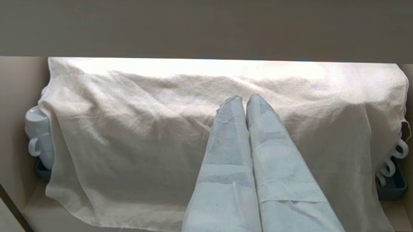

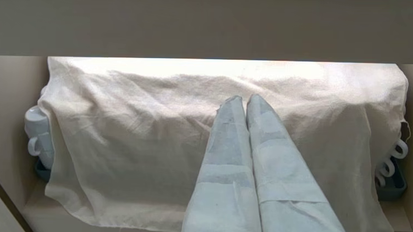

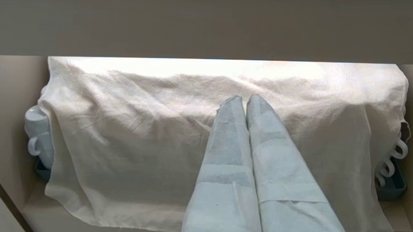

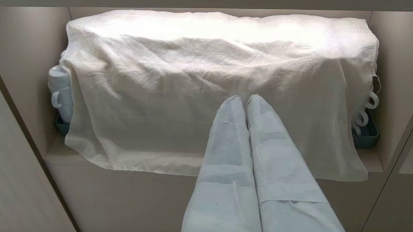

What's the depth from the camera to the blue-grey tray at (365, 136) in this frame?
0.847 m

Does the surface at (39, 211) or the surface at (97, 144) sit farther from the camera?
the surface at (39, 211)

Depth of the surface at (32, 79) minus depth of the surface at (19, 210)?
-0.214 m

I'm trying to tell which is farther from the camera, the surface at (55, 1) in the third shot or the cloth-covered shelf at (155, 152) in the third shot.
the cloth-covered shelf at (155, 152) in the third shot

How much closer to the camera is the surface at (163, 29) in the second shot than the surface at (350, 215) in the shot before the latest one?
0.259 m

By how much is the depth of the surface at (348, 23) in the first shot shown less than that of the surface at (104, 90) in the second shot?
0.337 m

